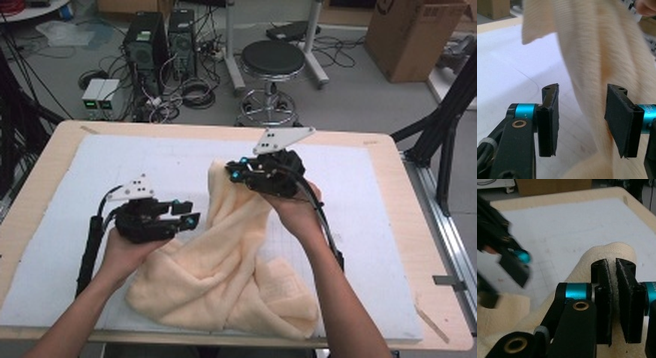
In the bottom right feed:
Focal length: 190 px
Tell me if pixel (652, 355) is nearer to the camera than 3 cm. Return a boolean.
false
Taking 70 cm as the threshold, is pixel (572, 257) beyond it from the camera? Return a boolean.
false
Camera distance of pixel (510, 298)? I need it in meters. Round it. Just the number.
0.28
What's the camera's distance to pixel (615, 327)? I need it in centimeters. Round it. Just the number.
9
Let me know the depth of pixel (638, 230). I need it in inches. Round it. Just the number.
18
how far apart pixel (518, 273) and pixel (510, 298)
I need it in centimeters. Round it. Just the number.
10
